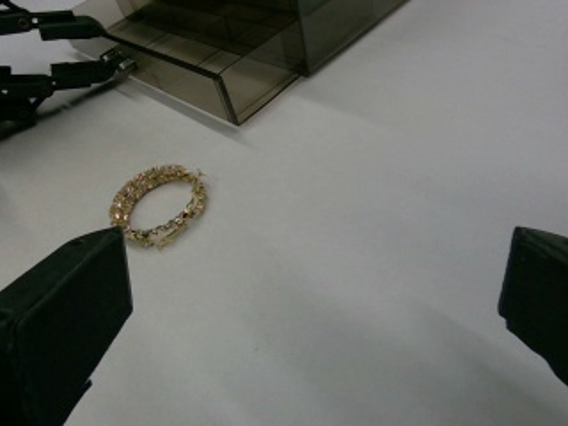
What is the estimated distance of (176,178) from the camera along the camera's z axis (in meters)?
0.192

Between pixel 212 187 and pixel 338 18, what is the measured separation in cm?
12.6

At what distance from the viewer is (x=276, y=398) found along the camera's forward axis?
4.63 inches

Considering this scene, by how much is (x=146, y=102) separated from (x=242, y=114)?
0.083 meters

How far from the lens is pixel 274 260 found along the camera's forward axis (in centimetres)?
15.1

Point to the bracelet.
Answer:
[160,206]

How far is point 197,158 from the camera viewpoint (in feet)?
0.661

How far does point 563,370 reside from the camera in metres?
0.074

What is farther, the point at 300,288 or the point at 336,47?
the point at 336,47

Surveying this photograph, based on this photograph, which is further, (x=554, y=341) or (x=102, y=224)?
(x=102, y=224)

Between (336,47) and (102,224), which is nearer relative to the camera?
(102,224)

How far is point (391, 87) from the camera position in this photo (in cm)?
20.7

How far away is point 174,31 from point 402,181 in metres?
0.237

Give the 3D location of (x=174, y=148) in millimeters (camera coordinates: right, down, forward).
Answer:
(-60, -36, 212)

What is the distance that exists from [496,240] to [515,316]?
0.060 meters

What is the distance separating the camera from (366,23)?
24.4 cm

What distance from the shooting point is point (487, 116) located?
17.8 cm

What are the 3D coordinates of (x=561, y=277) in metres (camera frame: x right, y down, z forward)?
(0.051, 0.012, 0.072)
